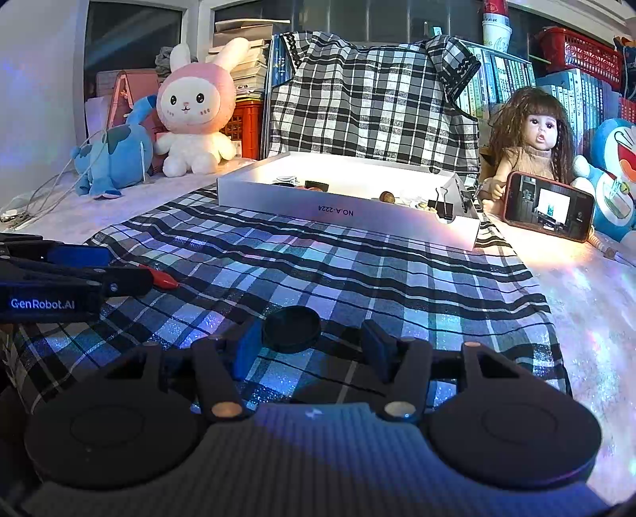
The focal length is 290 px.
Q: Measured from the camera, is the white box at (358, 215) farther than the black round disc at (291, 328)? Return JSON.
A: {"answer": true}
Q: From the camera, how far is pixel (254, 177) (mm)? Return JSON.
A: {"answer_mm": 420}
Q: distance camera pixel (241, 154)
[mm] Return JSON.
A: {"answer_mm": 629}
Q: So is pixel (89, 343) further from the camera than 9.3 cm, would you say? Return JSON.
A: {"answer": true}
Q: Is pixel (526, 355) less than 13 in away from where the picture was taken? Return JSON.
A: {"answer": true}
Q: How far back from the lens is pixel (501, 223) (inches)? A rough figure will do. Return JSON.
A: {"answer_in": 14}
